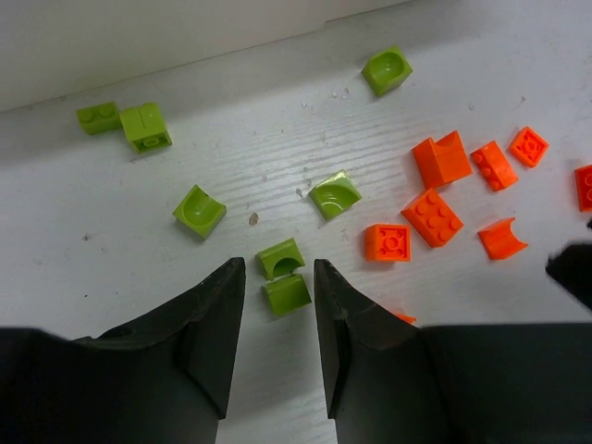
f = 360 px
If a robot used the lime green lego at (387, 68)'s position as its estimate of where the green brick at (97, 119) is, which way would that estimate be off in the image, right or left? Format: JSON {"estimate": "right"}
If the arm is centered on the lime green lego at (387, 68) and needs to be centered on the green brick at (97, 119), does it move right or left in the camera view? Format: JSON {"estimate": "left"}
